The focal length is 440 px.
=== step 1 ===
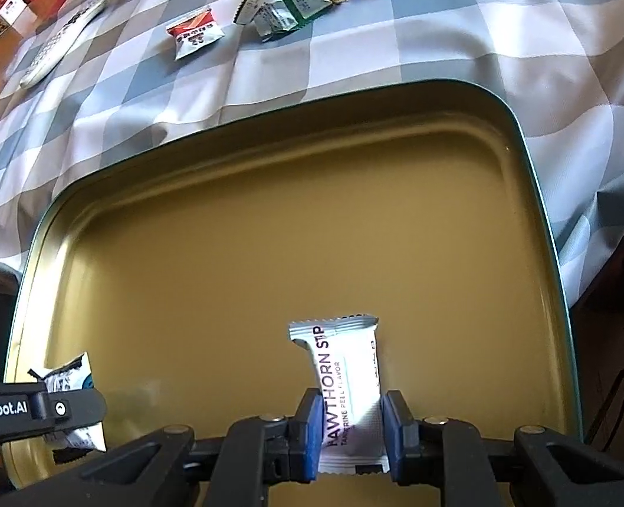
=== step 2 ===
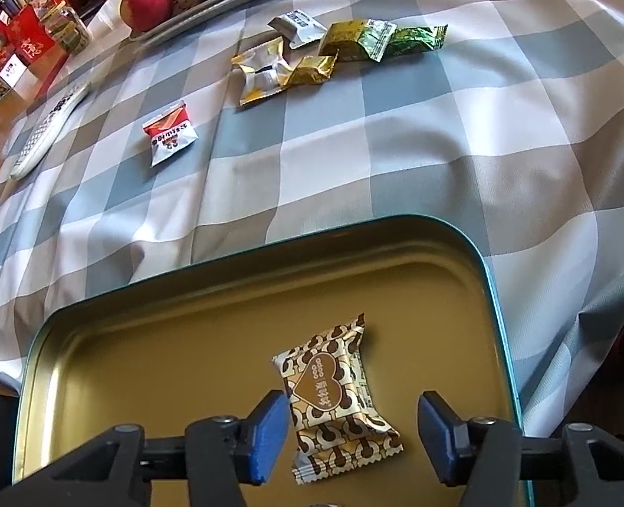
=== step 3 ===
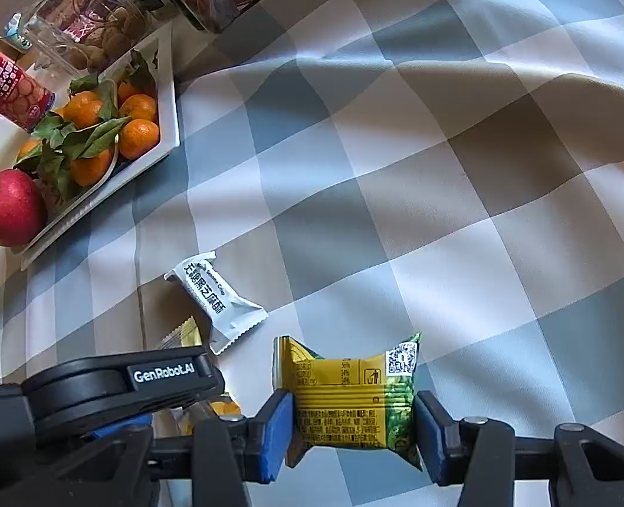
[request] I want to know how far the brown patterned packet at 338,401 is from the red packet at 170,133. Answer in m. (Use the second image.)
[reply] approx. 0.30 m
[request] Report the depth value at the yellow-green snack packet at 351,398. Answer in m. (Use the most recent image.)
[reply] approx. 0.12 m
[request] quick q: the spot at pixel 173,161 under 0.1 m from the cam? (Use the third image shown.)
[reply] nope
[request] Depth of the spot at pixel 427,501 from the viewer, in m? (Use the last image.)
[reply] approx. 0.19 m
